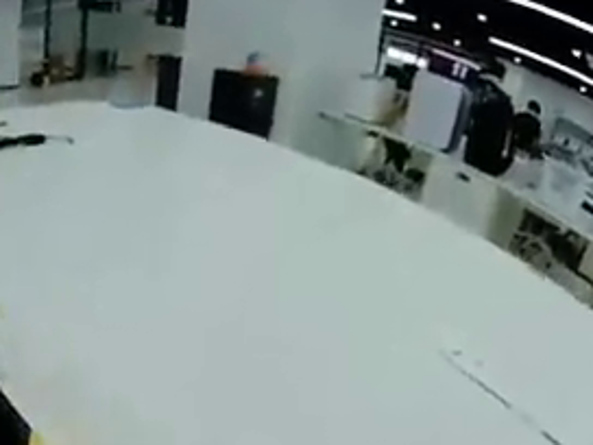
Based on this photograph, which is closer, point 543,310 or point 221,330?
point 221,330

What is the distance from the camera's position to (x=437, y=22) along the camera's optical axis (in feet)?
16.739

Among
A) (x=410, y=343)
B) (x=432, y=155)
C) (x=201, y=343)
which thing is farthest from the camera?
(x=432, y=155)

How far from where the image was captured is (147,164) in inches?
38.81

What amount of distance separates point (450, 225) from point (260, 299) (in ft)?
2.387

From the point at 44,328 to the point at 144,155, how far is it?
0.711m

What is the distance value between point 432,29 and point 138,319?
5.645 metres

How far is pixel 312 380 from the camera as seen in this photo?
0.438 m

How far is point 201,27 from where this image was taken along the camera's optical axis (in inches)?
113.62

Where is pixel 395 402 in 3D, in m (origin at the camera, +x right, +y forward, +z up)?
(0.108, 0.441, -0.174)

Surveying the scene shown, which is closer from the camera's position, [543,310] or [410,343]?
[410,343]

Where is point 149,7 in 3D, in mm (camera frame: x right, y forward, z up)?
(-1535, 5010, 2684)

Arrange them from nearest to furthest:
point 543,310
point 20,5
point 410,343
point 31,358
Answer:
point 31,358, point 410,343, point 543,310, point 20,5

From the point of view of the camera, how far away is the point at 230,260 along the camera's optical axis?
24.84 inches

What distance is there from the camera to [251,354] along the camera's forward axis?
451 millimetres

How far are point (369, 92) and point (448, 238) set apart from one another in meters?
1.890

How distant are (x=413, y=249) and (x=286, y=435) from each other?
58.2cm

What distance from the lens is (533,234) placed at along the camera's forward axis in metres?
4.122

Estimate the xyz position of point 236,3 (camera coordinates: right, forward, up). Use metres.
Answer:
(-0.280, 2.757, 1.431)

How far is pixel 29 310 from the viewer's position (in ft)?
1.374

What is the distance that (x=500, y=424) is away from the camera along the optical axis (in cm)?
45.6

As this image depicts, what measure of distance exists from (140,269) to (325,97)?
2627mm
